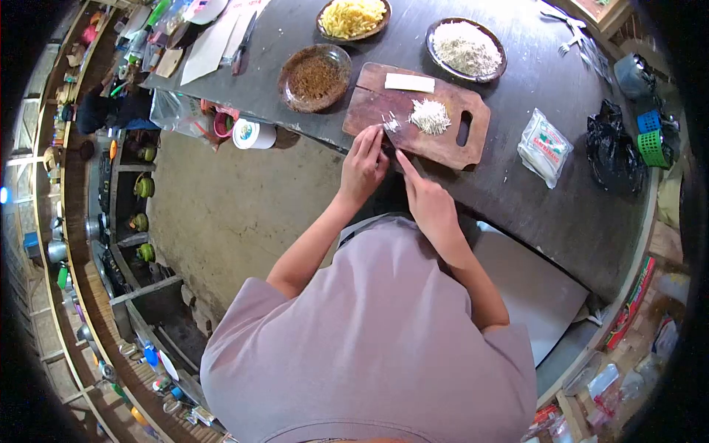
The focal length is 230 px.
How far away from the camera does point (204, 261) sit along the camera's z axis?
76.35 inches

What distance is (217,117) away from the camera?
1369mm

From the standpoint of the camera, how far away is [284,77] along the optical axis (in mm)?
477

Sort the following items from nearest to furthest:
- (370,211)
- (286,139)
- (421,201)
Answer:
(421,201)
(370,211)
(286,139)

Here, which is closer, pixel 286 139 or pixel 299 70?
pixel 299 70

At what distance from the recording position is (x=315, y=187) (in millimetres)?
1505

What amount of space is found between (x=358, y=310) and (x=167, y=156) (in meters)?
2.890

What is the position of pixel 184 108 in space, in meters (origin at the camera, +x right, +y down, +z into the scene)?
(-1.193, -0.748, 1.151)

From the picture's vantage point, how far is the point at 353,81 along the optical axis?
1.446 feet

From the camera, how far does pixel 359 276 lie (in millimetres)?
321

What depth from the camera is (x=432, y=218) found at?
367 mm

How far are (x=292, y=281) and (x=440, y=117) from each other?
439 mm

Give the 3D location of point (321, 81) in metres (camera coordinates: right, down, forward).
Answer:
(-0.071, -0.309, 0.463)

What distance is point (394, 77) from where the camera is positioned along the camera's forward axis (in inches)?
16.26

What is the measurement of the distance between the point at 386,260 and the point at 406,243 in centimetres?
6.2

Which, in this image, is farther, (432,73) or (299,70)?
(299,70)

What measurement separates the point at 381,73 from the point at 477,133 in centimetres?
24.1

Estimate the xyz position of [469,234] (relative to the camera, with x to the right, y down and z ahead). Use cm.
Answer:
(31.7, 5.6, 55.4)

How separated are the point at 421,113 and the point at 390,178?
8.72 inches

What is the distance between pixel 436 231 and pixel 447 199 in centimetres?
5.9

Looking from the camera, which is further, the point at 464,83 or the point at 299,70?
the point at 299,70

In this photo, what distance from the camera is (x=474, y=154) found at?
398 millimetres

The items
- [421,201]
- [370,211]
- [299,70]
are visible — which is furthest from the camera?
[370,211]
